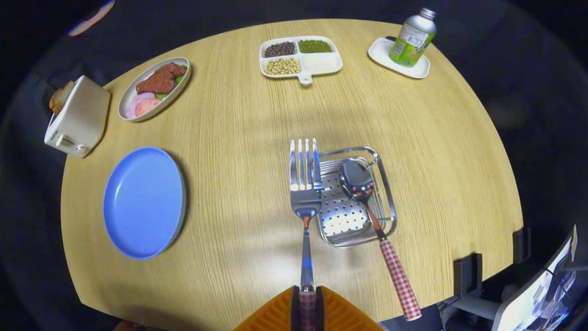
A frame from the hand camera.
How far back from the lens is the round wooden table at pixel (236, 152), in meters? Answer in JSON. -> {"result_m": 0.331}
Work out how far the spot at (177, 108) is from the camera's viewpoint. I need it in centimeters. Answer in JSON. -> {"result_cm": 38.5}
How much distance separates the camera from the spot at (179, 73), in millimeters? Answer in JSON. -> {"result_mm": 406}
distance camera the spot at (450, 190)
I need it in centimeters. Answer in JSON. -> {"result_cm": 27.6}
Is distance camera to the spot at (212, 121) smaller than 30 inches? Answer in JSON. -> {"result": true}
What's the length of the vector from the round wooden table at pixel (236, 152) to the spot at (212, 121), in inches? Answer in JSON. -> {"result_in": 3.7}
